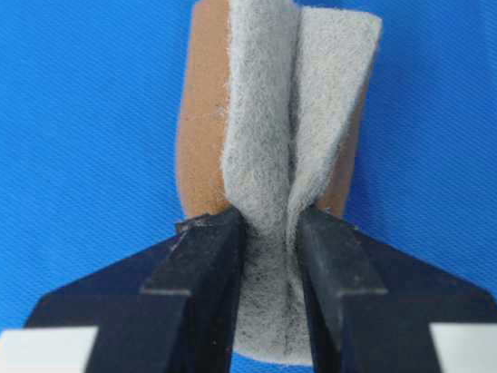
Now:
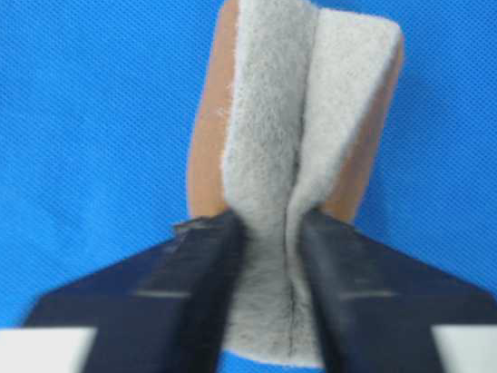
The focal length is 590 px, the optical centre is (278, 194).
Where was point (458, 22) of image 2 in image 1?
hidden
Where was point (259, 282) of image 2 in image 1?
moved
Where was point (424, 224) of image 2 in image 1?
hidden
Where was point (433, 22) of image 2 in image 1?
hidden
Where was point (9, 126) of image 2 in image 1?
out of view
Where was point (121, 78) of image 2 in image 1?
out of view
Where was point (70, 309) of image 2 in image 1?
on the gripper
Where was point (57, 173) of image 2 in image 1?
out of view
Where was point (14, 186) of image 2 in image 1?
out of view
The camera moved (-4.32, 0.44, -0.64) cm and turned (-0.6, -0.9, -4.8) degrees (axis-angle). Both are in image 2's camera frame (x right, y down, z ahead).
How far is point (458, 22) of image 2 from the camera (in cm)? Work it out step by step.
Match in image 1: hidden, so can't triangulate
Estimated depth ~ 20.3 cm
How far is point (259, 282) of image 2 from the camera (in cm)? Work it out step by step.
Match in image 1: it moved, so can't triangulate
Estimated depth ~ 16.0 cm
